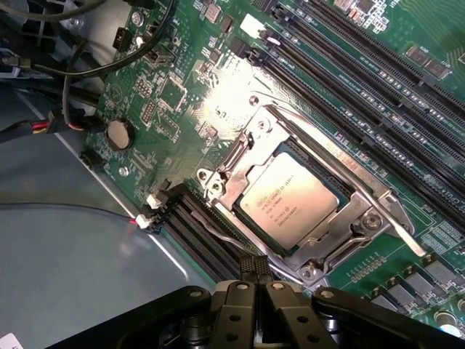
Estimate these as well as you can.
Operator: Does the cpu measure wider than 3 inches across? (yes/no)
Robot: No
Operator: checking depth order, the green motherboard or the thin metal lever nearer the camera?
Robot: The thin metal lever, it seems.
